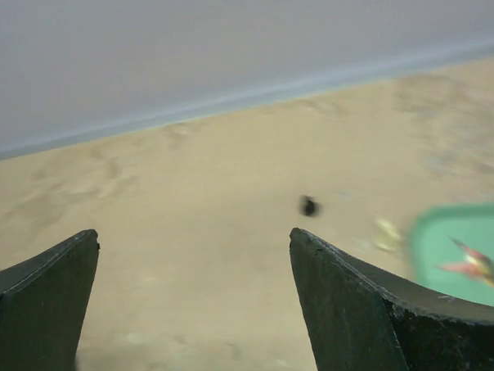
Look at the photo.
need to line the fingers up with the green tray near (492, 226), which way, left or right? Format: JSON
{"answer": "right"}

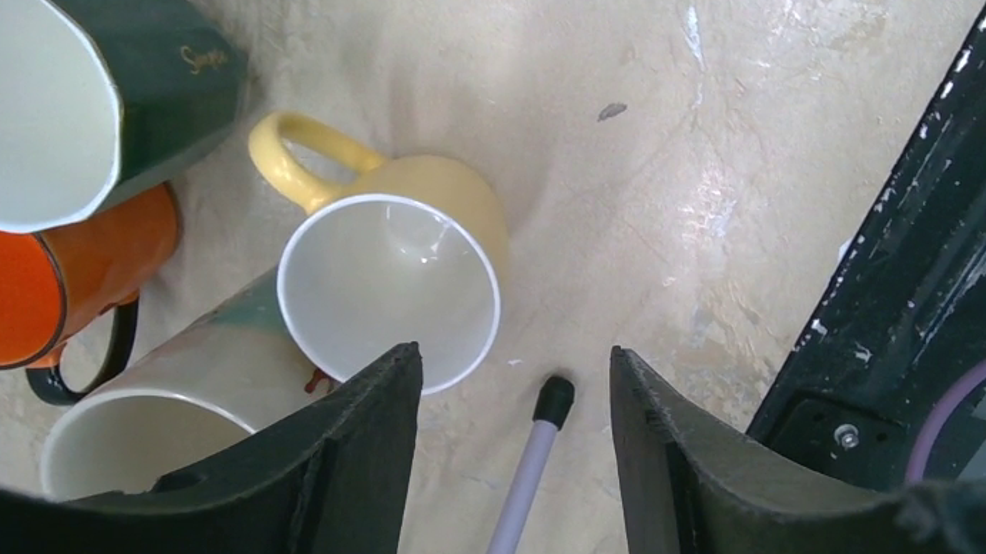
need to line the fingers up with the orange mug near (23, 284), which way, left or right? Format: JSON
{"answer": "left"}

